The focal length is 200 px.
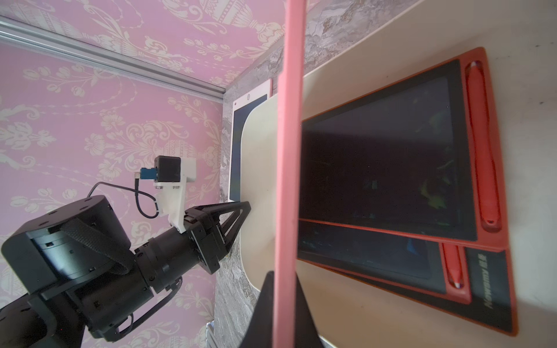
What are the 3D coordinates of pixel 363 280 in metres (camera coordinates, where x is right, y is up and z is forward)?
(0.101, -0.122, 0.233)

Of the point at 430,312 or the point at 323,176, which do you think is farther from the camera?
the point at 323,176

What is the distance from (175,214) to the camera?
0.25 metres

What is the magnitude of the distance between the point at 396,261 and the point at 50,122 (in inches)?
29.12

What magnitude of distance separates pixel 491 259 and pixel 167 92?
2.486 ft

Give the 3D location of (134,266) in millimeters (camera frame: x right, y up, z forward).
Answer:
(-167, -103, 225)

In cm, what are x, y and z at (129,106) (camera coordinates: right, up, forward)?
(-42.8, 17.2, 55.7)

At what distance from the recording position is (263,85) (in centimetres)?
43.3

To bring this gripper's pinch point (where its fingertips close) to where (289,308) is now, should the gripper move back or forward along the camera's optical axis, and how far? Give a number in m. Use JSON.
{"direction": "back", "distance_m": 0.039}

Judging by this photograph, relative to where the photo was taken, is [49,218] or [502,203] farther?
[49,218]

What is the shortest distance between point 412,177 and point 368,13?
0.656 feet

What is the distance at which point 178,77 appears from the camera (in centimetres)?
61.2

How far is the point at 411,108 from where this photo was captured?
193mm

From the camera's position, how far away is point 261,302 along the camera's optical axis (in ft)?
0.24

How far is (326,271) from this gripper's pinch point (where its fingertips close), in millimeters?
209

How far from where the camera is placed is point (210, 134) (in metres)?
0.69

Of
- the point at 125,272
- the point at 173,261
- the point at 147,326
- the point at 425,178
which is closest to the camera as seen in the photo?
the point at 425,178

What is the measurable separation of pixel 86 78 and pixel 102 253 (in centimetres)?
53.7

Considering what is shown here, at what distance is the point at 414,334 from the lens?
0.19m

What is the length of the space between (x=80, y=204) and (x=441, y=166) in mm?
355

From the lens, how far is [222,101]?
0.64 meters

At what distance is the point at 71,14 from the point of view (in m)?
0.40

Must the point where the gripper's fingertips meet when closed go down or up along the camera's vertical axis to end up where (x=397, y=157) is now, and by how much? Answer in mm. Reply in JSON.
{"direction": "up", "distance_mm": 64}

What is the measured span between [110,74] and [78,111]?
0.12 meters

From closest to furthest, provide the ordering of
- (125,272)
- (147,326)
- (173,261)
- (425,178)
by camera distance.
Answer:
(425,178) < (125,272) < (173,261) < (147,326)

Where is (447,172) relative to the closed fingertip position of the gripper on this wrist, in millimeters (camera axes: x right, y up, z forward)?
(143, 50, 71)

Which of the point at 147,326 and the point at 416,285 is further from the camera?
the point at 147,326
